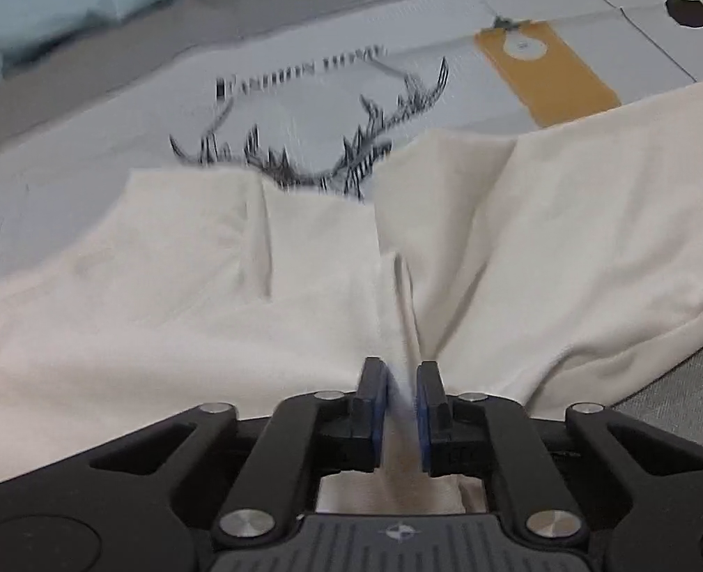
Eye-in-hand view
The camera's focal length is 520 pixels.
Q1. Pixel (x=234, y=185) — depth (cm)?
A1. I'd say 29.0 cm.

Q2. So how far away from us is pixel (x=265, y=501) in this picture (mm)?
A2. Roughly 65 mm from the viewpoint.

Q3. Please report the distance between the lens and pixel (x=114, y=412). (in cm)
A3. That's 22.6 cm.

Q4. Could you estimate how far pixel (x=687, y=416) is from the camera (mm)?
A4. Roughly 173 mm.

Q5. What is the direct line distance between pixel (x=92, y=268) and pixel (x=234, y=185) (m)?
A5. I get 0.099 m.

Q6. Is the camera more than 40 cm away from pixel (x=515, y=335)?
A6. no

